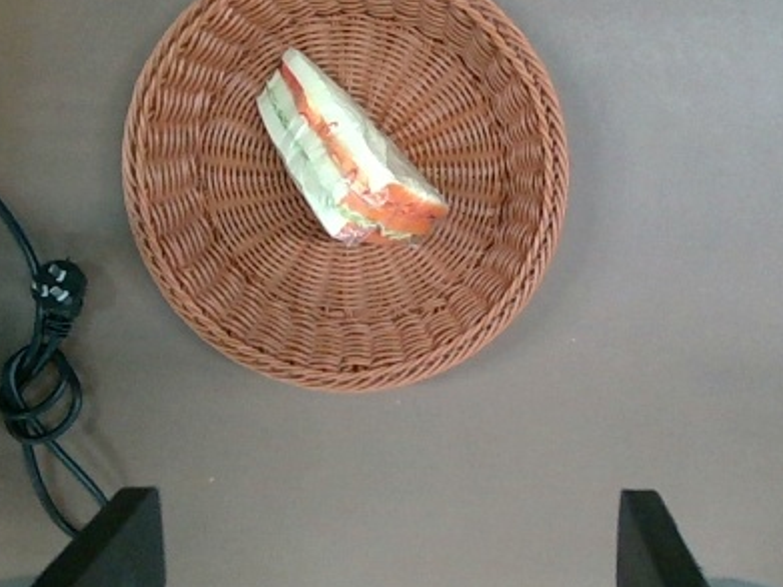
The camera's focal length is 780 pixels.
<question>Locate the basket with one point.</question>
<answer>(197, 265)</answer>
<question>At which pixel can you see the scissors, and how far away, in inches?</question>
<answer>No scissors in this image.</answer>
